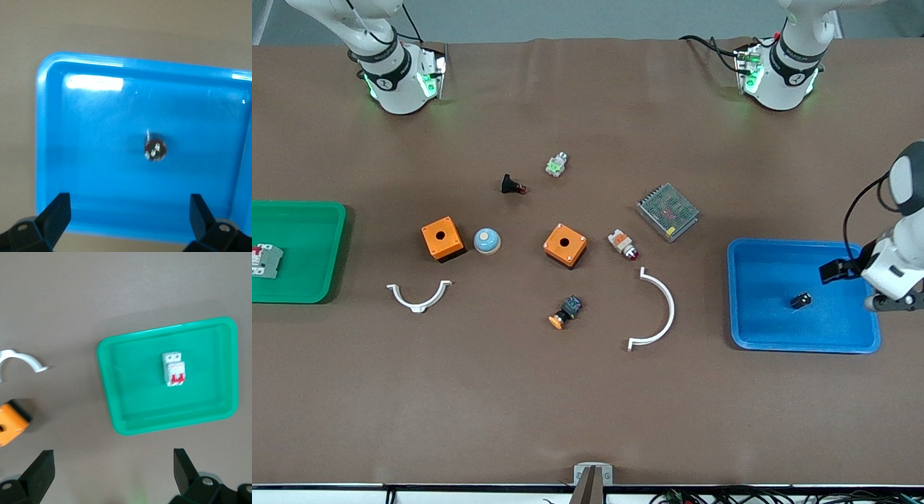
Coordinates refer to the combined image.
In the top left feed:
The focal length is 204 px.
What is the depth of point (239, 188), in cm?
32.2
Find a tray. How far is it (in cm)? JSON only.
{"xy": [52, 131], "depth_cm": 30.0}
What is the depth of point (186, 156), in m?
0.320
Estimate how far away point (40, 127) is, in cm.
28.5
